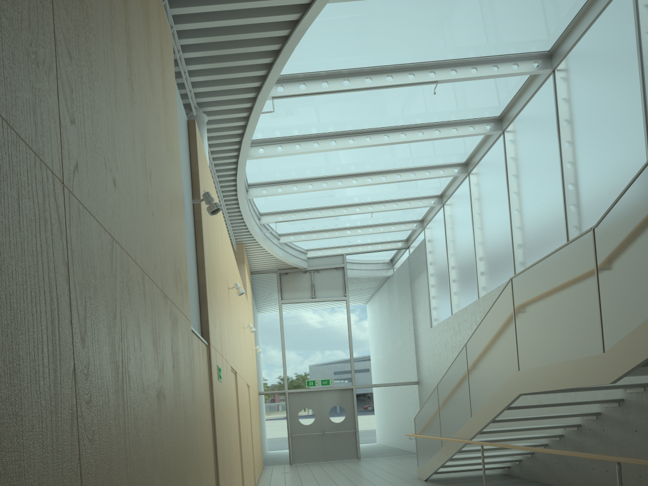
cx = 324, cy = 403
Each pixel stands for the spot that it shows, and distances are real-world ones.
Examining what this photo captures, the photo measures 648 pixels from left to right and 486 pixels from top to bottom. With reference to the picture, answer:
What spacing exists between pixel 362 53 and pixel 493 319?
3.87 meters

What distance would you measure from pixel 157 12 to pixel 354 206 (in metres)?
9.54

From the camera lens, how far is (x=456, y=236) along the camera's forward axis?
11.9 m

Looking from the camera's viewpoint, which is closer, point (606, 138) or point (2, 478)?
point (2, 478)

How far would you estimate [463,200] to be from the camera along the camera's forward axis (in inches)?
446

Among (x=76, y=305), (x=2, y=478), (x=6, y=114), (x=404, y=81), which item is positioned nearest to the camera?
(x=2, y=478)

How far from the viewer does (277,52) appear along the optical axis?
5969 millimetres

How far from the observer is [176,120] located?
12.4 feet

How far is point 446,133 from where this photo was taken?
916 centimetres

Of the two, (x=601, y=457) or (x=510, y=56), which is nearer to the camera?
(x=601, y=457)

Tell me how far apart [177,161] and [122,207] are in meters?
1.75

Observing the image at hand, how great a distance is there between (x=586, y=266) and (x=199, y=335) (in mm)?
3200

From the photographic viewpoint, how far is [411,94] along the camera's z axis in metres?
8.06

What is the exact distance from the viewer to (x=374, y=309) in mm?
15908

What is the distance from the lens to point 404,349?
15947 mm

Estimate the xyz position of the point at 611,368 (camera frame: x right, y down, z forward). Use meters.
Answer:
(2.20, -0.27, 4.12)

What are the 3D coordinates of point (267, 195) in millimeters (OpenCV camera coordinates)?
(-1103, -4111, 10591)

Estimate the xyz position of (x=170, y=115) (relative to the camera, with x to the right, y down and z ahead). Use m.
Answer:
(-1.02, -1.91, 3.57)

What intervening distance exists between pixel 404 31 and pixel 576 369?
487 centimetres

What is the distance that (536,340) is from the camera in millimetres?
5316

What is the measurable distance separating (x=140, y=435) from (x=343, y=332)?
45.3 ft

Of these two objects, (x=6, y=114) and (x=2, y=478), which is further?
(x=6, y=114)

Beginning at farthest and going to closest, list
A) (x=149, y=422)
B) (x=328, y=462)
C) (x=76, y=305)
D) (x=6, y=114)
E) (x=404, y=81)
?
(x=328, y=462) > (x=404, y=81) > (x=149, y=422) > (x=76, y=305) > (x=6, y=114)
